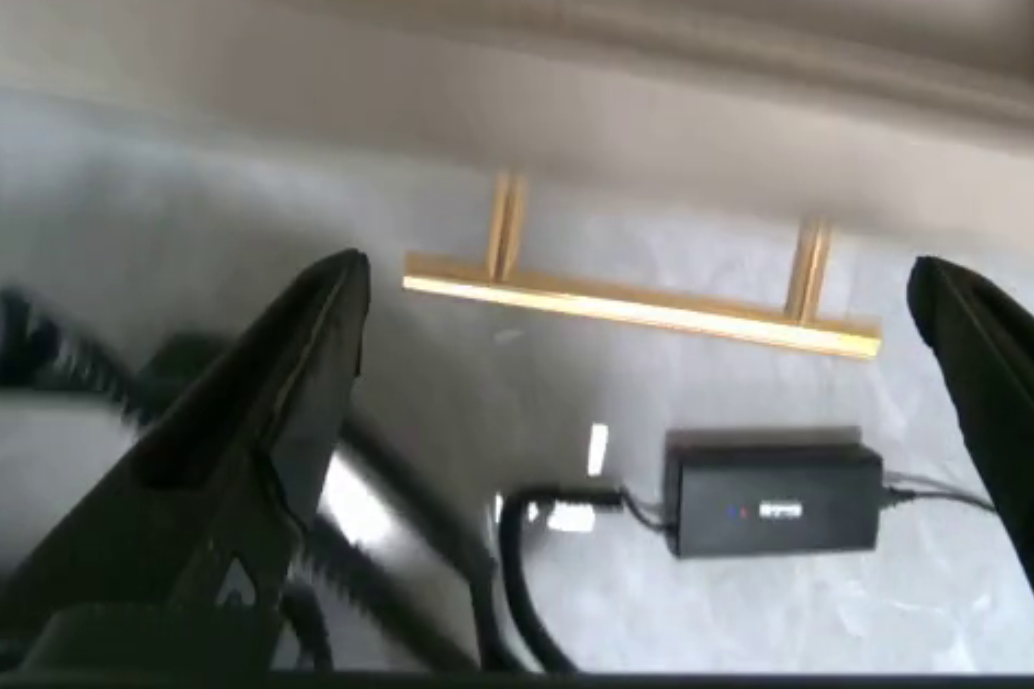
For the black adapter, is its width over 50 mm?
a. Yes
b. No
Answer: a
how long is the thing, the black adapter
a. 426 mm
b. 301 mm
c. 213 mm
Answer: c
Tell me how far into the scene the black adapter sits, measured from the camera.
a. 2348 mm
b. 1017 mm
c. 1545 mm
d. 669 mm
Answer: d
